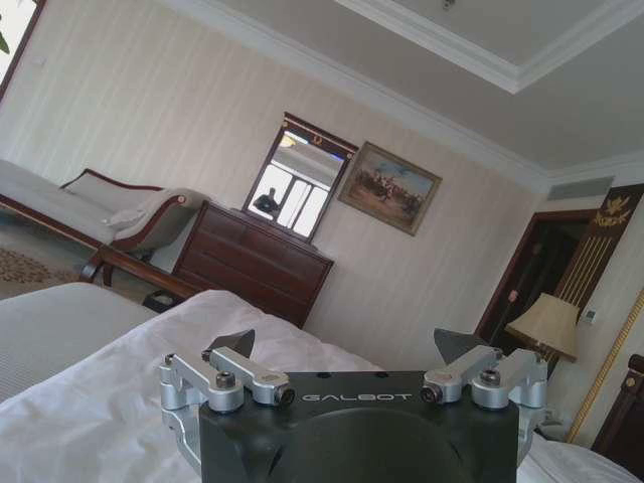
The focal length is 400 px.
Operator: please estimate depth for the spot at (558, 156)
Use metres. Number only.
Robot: 3.30
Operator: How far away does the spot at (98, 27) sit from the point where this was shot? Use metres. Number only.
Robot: 3.44
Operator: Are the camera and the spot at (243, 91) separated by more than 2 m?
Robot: Yes
